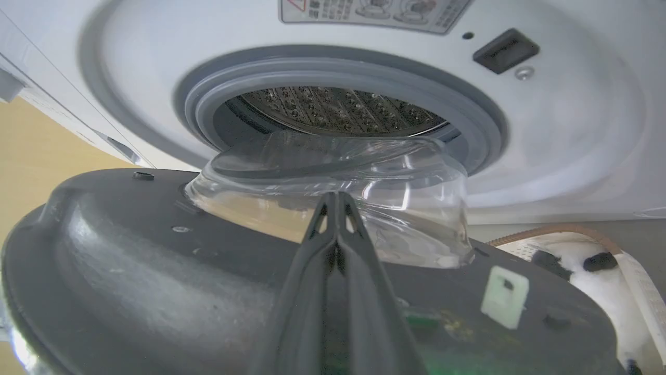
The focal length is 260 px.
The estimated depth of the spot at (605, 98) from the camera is 0.149 m.
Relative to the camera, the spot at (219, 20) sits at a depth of 0.135 m.
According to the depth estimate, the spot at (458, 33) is 0.129 m from the camera.
